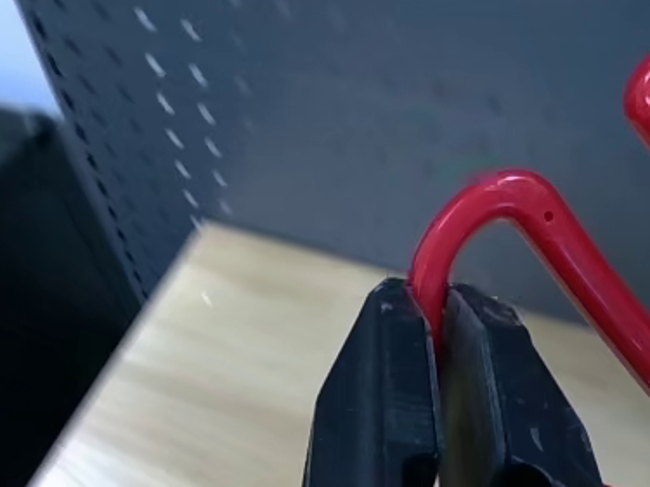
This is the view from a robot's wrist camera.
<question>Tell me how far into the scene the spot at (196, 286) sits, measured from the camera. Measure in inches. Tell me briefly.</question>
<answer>16.2 in or so.</answer>
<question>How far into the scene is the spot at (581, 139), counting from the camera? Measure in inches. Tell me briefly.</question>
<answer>That's 11.2 in.</answer>
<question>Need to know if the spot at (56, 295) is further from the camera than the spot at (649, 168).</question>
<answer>Yes.</answer>
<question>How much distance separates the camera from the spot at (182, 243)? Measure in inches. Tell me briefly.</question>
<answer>The spot at (182, 243) sits about 18.1 in away.</answer>
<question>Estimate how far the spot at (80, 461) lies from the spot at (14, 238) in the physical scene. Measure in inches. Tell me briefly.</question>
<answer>13.7 in</answer>
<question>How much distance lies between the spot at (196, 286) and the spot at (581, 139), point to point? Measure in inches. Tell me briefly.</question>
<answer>Just about 9.2 in.</answer>
